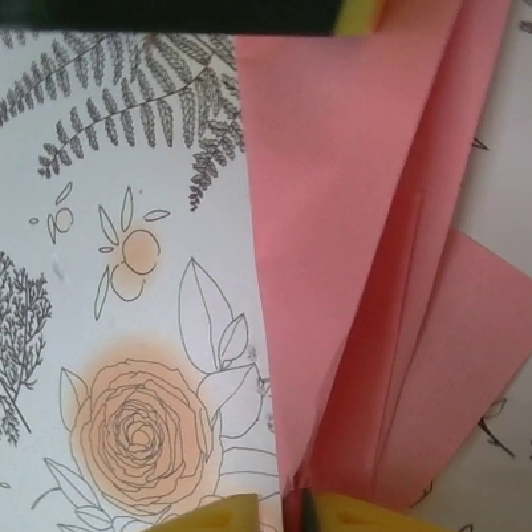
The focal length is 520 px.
Query: How far are you from the paper at (368, 239)? Measure from the fingertips.
Result: 5.4 cm
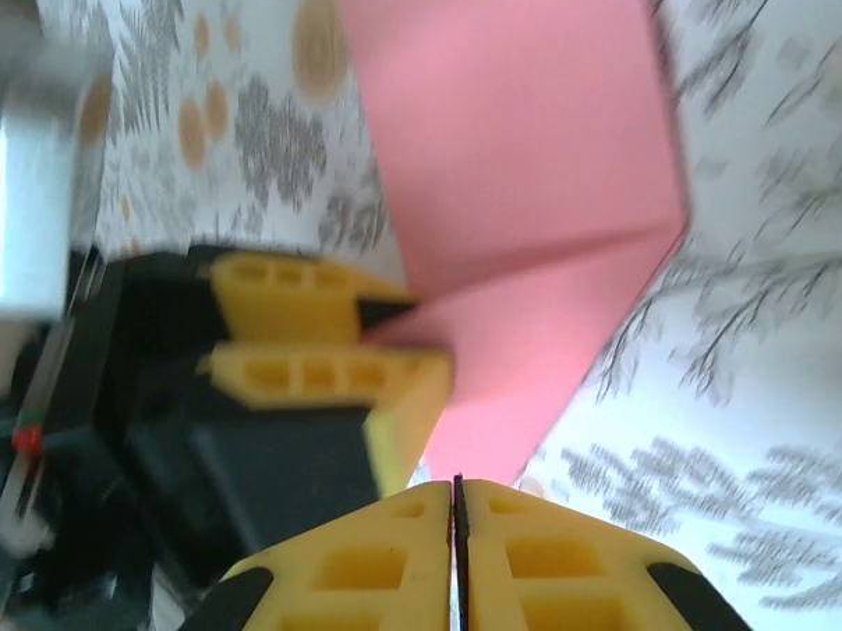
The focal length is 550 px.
Query: How far are you from the sheet at (530, 185)? Measure from the fingertips.
Result: 8.6 cm
